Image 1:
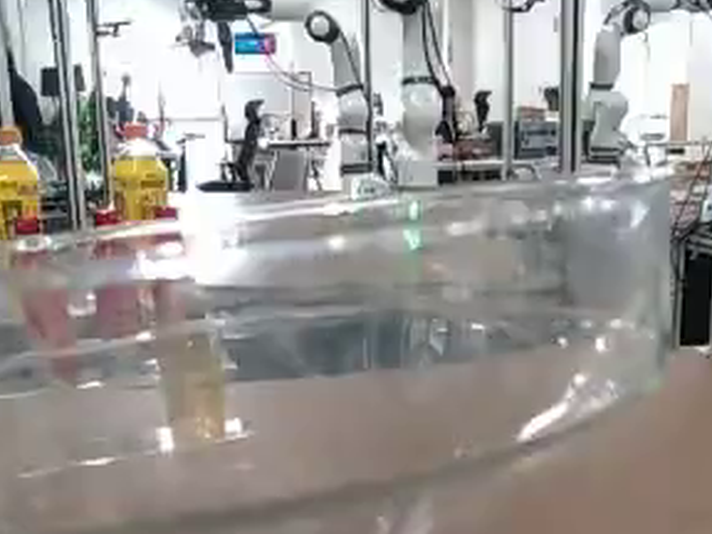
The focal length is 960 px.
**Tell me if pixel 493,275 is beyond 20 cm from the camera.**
no

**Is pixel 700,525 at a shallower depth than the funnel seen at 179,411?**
no

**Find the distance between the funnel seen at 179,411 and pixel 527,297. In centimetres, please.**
4.7

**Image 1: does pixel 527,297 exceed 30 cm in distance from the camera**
no

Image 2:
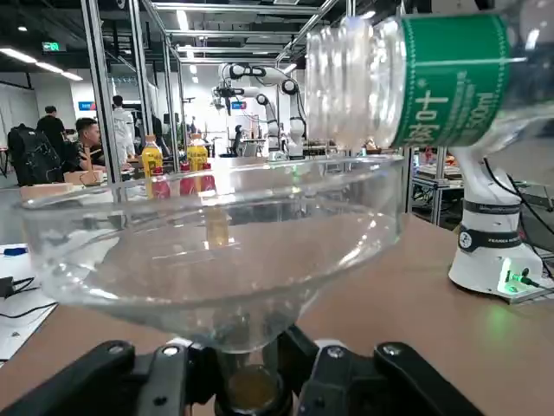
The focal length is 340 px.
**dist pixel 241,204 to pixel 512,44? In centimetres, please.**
14.1

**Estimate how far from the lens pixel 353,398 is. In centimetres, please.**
9.1

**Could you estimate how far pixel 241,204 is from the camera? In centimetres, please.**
9.1

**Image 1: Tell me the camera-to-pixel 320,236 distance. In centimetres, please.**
11.9

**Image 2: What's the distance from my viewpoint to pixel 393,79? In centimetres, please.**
15.5

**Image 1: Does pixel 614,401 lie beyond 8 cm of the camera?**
yes

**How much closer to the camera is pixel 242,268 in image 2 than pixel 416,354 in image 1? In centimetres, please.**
2.6

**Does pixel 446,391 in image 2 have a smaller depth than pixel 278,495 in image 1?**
yes

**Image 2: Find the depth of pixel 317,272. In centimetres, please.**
9.9

